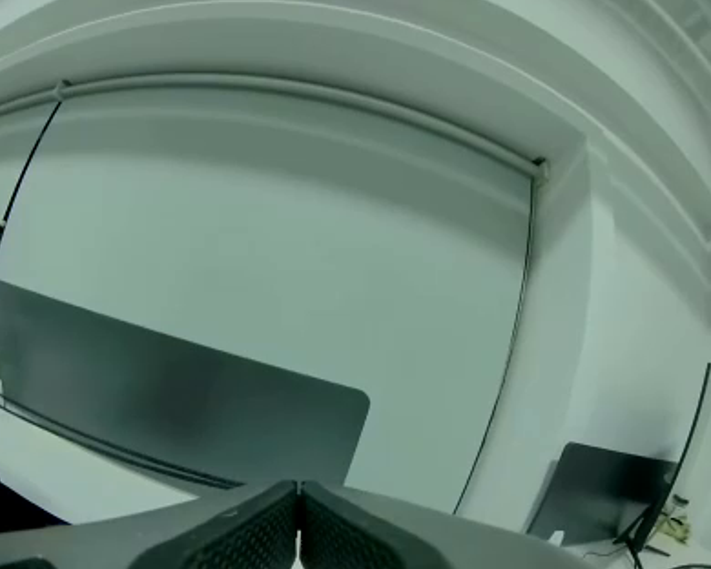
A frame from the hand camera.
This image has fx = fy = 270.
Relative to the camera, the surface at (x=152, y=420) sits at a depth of 31.2 centimeters.
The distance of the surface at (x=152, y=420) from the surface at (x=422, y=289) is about 64.2 centimeters.
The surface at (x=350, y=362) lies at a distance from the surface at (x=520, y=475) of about 49.3 centimeters.
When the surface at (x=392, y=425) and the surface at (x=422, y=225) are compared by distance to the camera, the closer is the surface at (x=392, y=425).
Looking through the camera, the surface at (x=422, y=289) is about 70.5 centimeters away.
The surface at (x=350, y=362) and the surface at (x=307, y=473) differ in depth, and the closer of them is the surface at (x=307, y=473).
